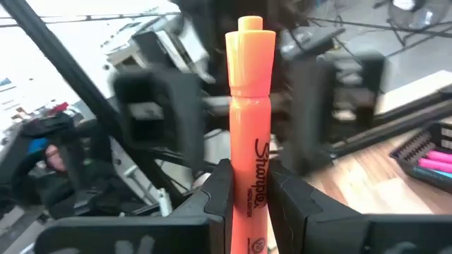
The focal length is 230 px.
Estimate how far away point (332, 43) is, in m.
0.90
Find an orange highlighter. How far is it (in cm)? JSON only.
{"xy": [250, 42], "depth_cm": 7.7}
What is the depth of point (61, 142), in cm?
60.9
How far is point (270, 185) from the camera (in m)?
0.09
